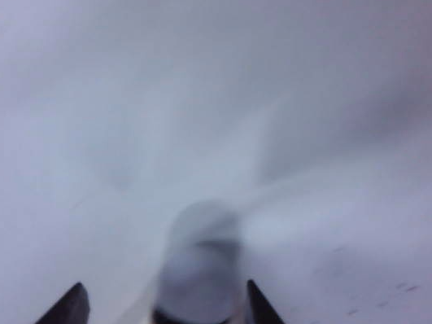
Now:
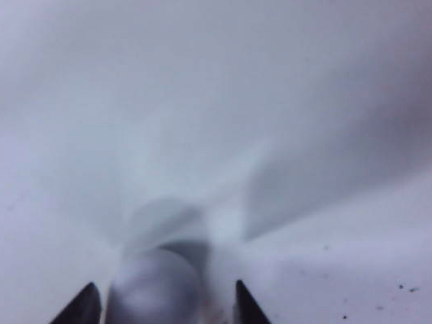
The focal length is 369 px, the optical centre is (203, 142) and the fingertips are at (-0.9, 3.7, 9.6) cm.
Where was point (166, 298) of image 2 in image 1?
[201, 288]
